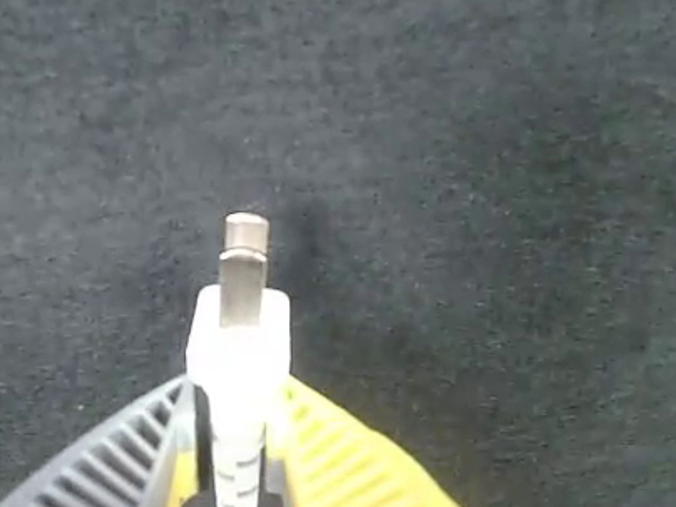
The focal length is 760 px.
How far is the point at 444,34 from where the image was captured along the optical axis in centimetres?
13.2

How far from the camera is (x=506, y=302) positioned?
15.6 cm

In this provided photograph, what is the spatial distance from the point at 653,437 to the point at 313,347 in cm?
7.9

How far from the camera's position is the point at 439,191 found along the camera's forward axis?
144 mm

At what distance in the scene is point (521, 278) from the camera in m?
0.154

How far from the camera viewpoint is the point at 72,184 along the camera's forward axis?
0.137m

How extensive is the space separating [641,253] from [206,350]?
8.9 centimetres

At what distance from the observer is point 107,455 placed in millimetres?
98

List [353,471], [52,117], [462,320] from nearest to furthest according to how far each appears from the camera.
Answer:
[353,471]
[52,117]
[462,320]

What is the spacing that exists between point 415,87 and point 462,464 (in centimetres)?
8.7

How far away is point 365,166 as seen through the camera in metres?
0.141

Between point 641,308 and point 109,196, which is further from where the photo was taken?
point 641,308

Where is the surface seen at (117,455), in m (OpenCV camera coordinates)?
(-0.029, 0.027, 0.098)

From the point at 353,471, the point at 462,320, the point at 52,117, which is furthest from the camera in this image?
the point at 462,320

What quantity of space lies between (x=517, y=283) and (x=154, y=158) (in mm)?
75

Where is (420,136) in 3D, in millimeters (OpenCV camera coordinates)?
(15, -21, 139)

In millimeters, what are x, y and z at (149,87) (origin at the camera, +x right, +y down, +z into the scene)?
(-33, -29, 131)

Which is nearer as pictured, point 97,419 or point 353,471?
point 353,471

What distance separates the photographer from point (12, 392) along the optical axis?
0.156 meters

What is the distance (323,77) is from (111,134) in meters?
0.039

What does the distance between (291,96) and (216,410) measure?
0.056 metres

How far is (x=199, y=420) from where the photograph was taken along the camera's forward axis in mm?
116

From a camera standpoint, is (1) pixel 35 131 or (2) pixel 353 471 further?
(1) pixel 35 131
